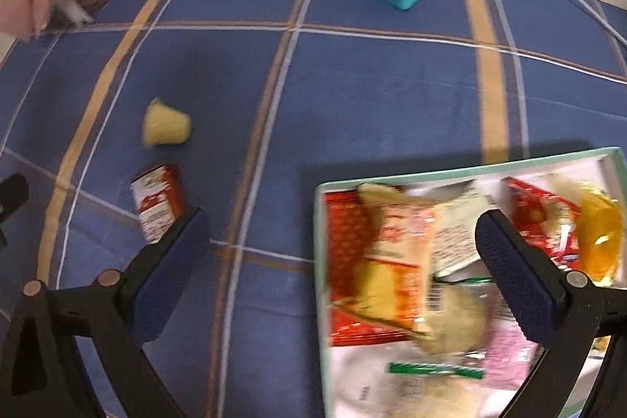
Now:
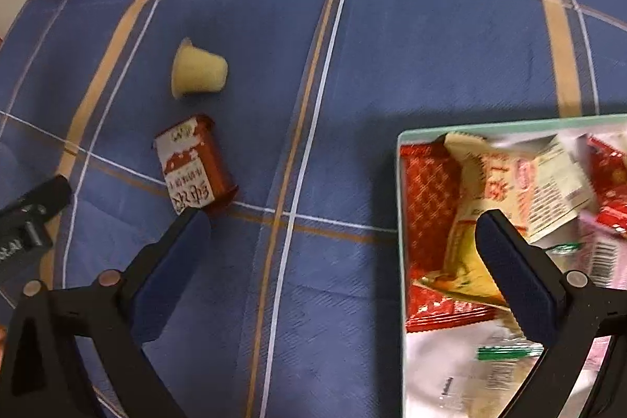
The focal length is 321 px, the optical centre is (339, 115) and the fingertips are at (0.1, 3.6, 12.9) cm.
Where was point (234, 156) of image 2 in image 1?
[195, 199]
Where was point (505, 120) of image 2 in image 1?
[422, 170]
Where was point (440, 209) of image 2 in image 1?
[357, 246]
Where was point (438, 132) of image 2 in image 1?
[354, 182]
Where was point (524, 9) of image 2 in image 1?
[456, 60]
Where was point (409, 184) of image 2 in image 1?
[330, 225]
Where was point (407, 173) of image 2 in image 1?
[330, 216]
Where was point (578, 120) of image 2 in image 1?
[499, 165]
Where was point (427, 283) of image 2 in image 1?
[340, 306]
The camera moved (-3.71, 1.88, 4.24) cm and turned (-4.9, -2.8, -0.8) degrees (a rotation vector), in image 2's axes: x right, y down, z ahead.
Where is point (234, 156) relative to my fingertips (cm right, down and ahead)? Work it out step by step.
In image 1: (195, 199)
Lens distortion: too large to triangulate
Depth ≈ 21.7 cm
Right of the camera ≈ -7.4 cm
Down from the camera ≈ 2.9 cm
From the fingertips = (right, down, depth) - fingertips = (-7.4, 2.9, 21.7) - (0.1, 3.6, 12.9) = (-7.5, -0.7, 8.8) cm
Between the fingers? no
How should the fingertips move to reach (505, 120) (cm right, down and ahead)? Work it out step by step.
In image 1: (422, 170)
Lens distortion: too large to triangulate
Depth ≈ 21.3 cm
Right of the camera ≈ 12.1 cm
Down from the camera ≈ 0.4 cm
From the fingertips = (right, down, depth) - fingertips = (12.1, 0.4, 21.3) - (0.1, 3.6, 12.9) = (12.0, -3.2, 8.4) cm
Between the fingers? no
